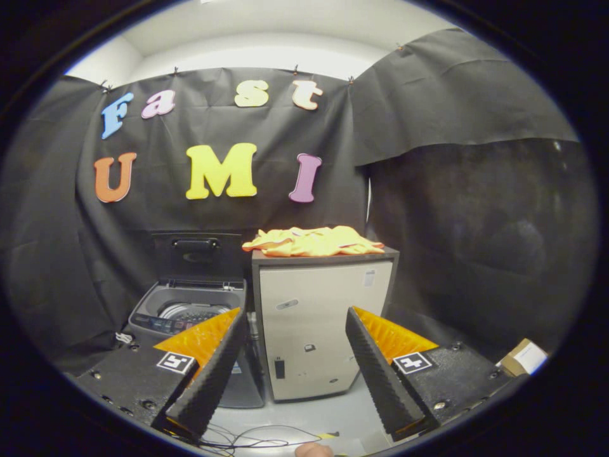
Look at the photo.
closer one? point x=432, y=314 / the pale cabinet at x=320, y=329 The pale cabinet at x=320, y=329.
What's the additional depth of point x=389, y=153 compared with point x=452, y=274? 0.180 metres.
Is point x=188, y=281 out past 0.37 metres from the camera? Write 1 for yes and 0 for no. 1
Is the distance from the camera to point x=171, y=292 greater than the distance to point x=356, y=223? Write 1 for yes and 0 for no. 0
